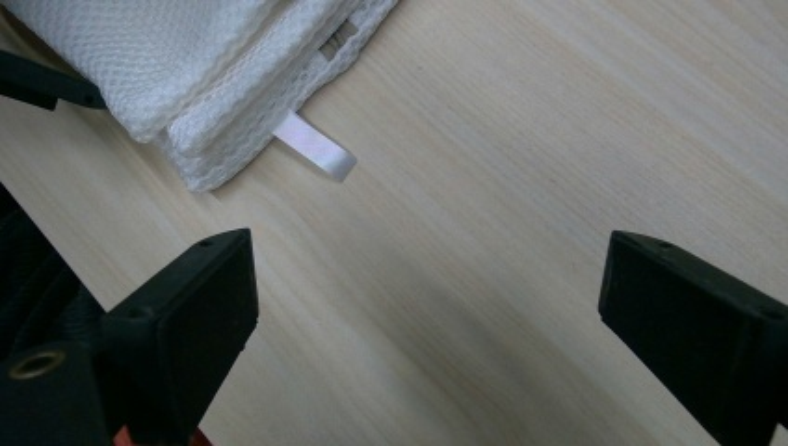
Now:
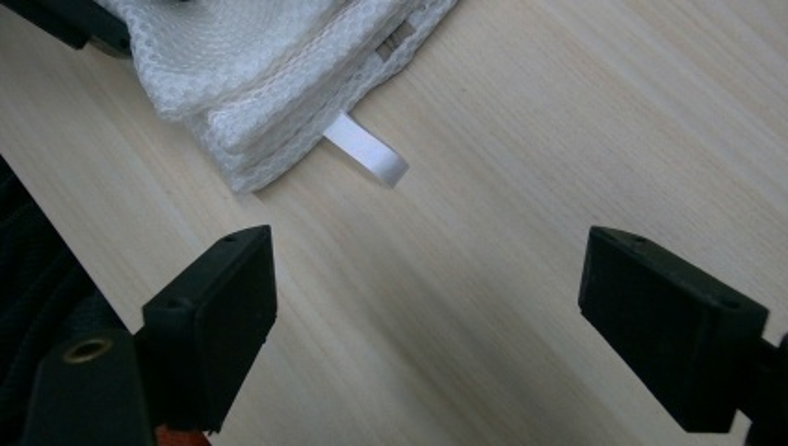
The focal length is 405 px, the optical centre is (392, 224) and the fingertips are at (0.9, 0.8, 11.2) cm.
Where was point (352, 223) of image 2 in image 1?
[307, 217]
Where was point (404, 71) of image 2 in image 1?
[350, 69]
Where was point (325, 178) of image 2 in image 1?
[278, 175]
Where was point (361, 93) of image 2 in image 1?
[308, 92]
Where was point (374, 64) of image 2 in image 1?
[318, 63]
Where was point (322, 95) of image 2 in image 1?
[270, 95]
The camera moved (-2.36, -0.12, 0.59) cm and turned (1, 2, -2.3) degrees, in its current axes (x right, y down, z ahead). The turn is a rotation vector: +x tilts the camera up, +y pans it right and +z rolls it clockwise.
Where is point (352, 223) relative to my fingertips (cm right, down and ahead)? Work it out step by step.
Same point in image 1: (307, 217)
Lens distortion: small
With the camera's turn undone = (307, 217) rotated by (-1, -2, 2.3) degrees = (292, 220)
Parallax in x = 292 - 352 = -60 px
Pixels from centre = 292 - 392 = -100 px
Depth = (focal length × move right - pixels from centre × move ahead) / parallax = (405 × (-2.36) - (-100) × 0.59) / (-60) = (-955.8 - (-59)) / (-60) = -896.8 / (-60) = 14.9 cm
Right of the camera = (x - centre x) × depth / focal length = (352 - 392) × 14.9 / 405 = -1.5 cm
Down from the camera = (y - centre y) × depth / focal length = (223 - 224) × 14.9 / 405 = 0.0 cm
Offset = (right, down, depth) - fingertips = (-1.5, 0.0, 14.9) - (0.9, 0.8, 11.2) = (-2.4, -0.8, 3.7) cm
Would closing now pinch that exact spot? no
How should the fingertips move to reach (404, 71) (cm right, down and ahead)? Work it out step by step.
Same point in image 1: (350, 69)
Lens distortion: small
With the camera's turn undone = (350, 69) rotated by (-1, -2, 2.3) degrees = (342, 75)
Parallax in x = 342 - 404 = -62 px
Pixels from centre = 342 - 392 = -50 px
Depth = (focal length × move right - pixels from centre × move ahead) / parallax = (405 × (-2.36) - (-50) × 0.59) / (-62) = (-955.8 - (-29.5)) / (-62) = -926.3 / (-62) = 14.9 cm
Right of the camera = (x - centre x) × depth / focal length = (404 - 392) × 14.9 / 405 = 0.4 cm
Down from the camera = (y - centre y) × depth / focal length = (71 - 224) × 14.9 / 405 = -5.6 cm
Offset = (right, down, depth) - fingertips = (0.4, -5.6, 14.9) - (0.9, 0.8, 11.2) = (-0.5, -6.4, 3.7) cm
Would closing now pinch that exact spot? no
